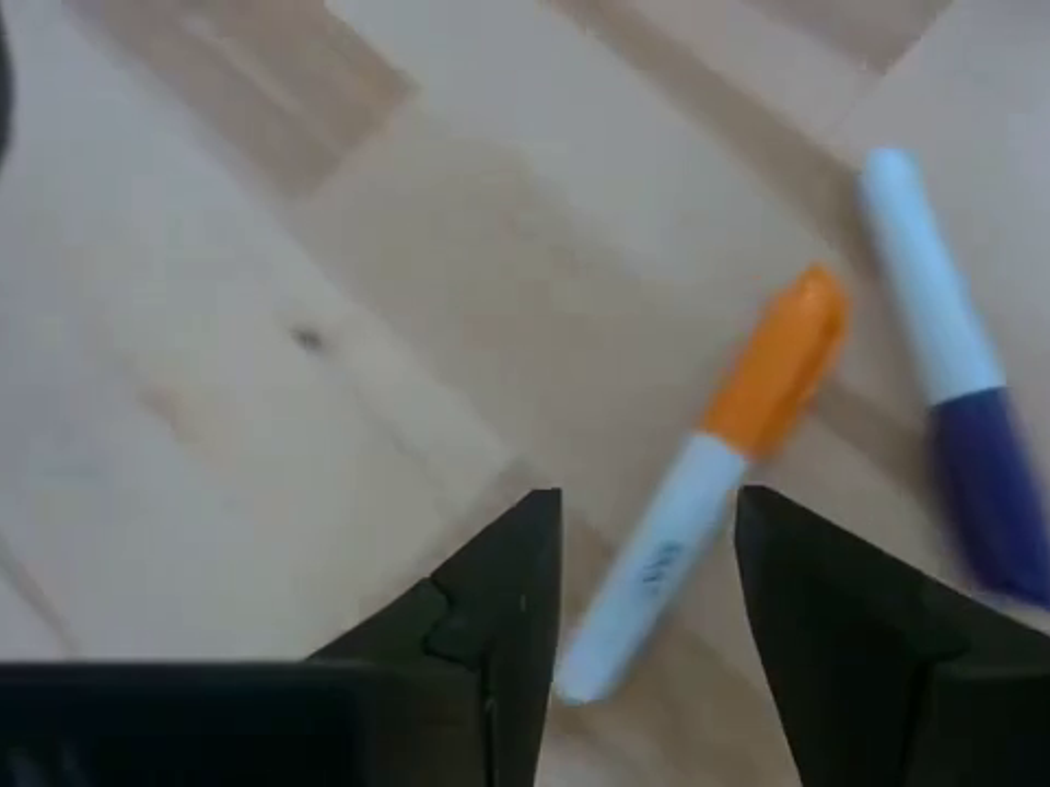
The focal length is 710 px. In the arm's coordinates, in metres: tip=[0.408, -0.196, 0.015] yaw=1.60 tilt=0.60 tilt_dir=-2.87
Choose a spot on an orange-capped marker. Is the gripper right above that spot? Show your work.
Orange-capped marker: at (792, 348)
Where the gripper would land: (662, 529)
Gap right in the picture ≈ 0.024 m
Gap up in the picture ≈ 0.032 m
Picture right, in the arm's axes = (cos(yaw), sin(yaw)) = (cos(1.60), sin(1.60)) = (-0.029, 1.000)
Picture up, in the arm's axes = (-sin(yaw), cos(yaw)) = (-1.000, -0.029)
Move = gap right × picture right + gap up × picture up = 0.024 × (-0.029, 1.000) + 0.032 × (-1.000, -0.029) = (-0.033, 0.023) m
Goal = tip + move = (0.408, -0.196) + (-0.033, 0.023) = (0.375, -0.173) m
Distance to move = √((-0.033)² + 0.023²) = 0.040 m
Lined up (within 0.02 m)? 0.040 ≥ 0.02, so no
